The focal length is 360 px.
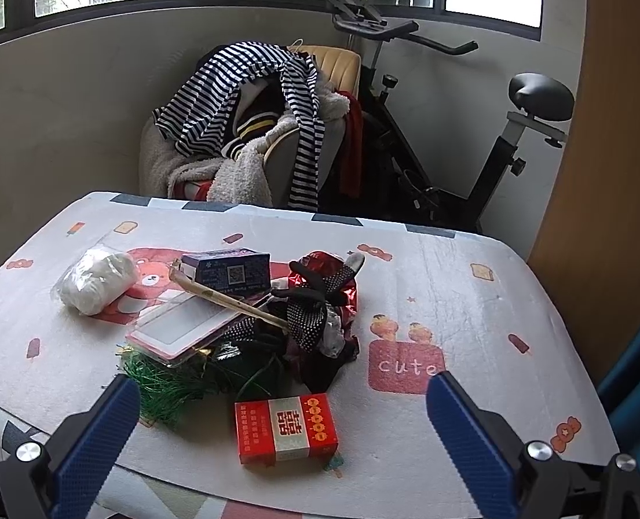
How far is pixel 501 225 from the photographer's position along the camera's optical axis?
3.893 ft

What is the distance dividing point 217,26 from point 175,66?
0.725ft

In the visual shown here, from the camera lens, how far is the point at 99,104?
929 mm

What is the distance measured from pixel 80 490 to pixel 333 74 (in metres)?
1.150

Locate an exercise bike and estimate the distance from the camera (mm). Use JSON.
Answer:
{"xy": [488, 180], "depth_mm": 947}

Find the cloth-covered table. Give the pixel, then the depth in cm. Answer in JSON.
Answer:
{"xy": [459, 277], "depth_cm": 54.5}

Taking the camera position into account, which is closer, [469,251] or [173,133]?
[469,251]

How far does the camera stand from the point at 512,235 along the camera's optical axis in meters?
1.165

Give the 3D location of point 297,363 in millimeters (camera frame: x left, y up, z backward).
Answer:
(23, -113, -379)

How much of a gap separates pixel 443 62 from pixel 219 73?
0.824 m

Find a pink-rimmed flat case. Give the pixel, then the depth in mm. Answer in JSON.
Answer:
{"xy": [186, 330], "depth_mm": 328}

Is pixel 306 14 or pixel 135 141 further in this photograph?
pixel 306 14

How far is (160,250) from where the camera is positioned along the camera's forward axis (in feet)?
1.803

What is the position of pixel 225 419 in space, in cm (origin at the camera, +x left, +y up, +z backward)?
(9.1, -15.6, -31.5)

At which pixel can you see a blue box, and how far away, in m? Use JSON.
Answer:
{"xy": [227, 269], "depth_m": 0.364}

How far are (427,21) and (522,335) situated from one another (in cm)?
124.0

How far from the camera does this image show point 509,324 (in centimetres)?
45.6

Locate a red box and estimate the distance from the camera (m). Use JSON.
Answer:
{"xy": [285, 429], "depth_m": 0.287}

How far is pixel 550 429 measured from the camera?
311 millimetres

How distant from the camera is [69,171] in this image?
37.75 inches

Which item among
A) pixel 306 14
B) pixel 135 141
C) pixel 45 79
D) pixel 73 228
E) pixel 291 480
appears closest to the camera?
pixel 291 480

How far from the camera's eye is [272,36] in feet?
3.979
